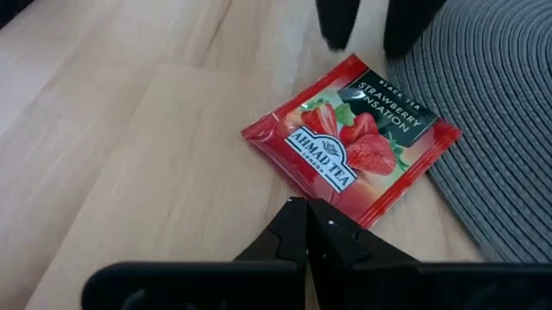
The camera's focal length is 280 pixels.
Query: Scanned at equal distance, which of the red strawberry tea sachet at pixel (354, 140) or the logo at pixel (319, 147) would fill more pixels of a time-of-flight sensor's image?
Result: the red strawberry tea sachet
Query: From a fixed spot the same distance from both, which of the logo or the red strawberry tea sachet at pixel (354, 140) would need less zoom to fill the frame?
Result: the red strawberry tea sachet
